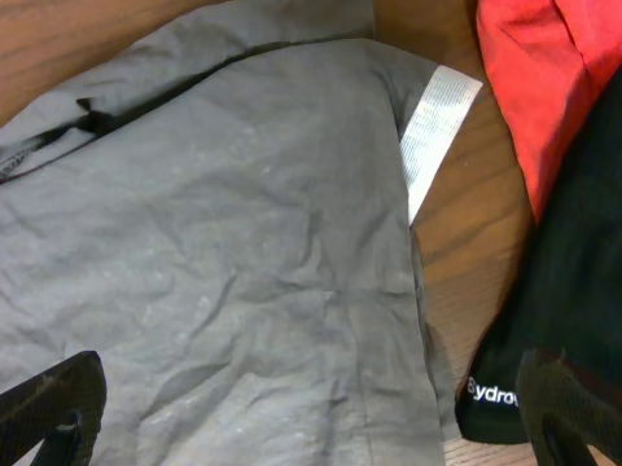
(1) how far r the fingers from the white logo
Round it.
Solution: 8 in
(2) From the tips of the fingers, how far forward along the approach axis is the black garment at pixel <603, 306>? Round it.
Solution: 5 in
(3) Depth estimate for the red garment at pixel <557, 43>, please. Round it.
Solution: 9 in
(4) what's the side-to-side gap from the fingers to the black garment at pixel <603, 306>
Round it.
Solution: Right: 7 in
(5) Before grasping the red garment at pixel <557, 43>, what lateral and vertical alignment move is needed? Round it.
Solution: Right: 5 in / up: 3 in
